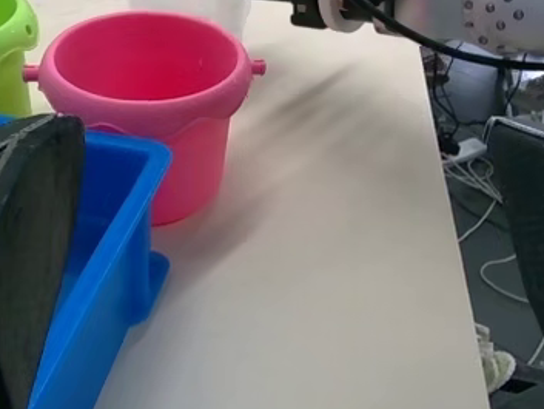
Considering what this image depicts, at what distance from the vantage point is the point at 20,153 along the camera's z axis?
7.0 centimetres

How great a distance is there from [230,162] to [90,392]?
0.182 meters

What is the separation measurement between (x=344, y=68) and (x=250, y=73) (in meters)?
0.183

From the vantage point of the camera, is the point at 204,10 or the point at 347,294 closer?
the point at 347,294

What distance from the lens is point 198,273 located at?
0.313 metres

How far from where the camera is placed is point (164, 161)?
26.2cm

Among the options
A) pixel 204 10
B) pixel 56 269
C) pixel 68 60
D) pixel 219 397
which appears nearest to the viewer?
pixel 56 269

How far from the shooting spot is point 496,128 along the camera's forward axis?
99mm

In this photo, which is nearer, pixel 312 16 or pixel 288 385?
pixel 288 385

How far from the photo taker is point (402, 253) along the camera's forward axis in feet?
1.111

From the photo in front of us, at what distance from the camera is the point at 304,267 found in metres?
0.324

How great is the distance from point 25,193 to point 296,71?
16.25 inches

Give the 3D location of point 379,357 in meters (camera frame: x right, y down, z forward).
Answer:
(0.049, 0.070, 0.286)

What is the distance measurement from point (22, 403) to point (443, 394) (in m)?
0.235

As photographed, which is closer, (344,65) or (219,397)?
(219,397)

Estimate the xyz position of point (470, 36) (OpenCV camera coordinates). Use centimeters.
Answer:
(12.4, -10.5, 37.7)

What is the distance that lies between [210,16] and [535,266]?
0.393 metres

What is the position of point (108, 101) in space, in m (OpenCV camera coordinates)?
(-0.076, -0.048, 0.275)

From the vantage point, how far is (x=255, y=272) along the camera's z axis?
0.319m

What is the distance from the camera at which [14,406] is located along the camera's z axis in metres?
0.068

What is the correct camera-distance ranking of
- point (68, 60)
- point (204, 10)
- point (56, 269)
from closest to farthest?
1. point (56, 269)
2. point (68, 60)
3. point (204, 10)

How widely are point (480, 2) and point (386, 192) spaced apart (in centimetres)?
12.6

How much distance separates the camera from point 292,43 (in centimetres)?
49.6
